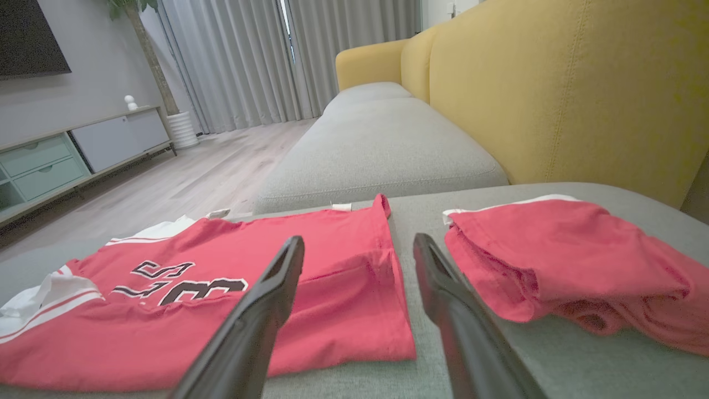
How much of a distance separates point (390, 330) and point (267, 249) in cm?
17.8

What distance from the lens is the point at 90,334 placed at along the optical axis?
0.212 m

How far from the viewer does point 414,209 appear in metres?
0.357

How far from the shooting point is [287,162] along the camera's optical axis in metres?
0.698

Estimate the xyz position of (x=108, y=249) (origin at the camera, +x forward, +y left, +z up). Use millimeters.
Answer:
(362, 337, -38)

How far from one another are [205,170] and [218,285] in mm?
2142

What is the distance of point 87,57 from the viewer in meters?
2.203

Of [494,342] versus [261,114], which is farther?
[261,114]

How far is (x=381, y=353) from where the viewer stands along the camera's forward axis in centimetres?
17.0

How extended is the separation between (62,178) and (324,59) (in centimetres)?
273.0

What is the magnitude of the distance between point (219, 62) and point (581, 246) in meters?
4.095

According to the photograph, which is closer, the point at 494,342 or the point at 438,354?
the point at 494,342

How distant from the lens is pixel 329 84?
335.7 cm

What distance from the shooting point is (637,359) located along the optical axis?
0.509 feet

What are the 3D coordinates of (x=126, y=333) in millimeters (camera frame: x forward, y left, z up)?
(212, 183, -90)

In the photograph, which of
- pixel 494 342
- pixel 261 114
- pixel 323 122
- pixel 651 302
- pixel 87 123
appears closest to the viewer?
pixel 494 342

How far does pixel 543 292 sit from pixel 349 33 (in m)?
3.666

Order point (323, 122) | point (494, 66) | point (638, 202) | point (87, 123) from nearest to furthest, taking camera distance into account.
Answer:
1. point (638, 202)
2. point (494, 66)
3. point (323, 122)
4. point (87, 123)

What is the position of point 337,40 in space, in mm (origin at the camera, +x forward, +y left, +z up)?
(3124, 210, 2088)

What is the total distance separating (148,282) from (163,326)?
0.091 m

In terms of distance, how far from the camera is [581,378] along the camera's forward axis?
0.152m

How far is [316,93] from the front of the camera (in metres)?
3.417

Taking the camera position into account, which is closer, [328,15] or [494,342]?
[494,342]
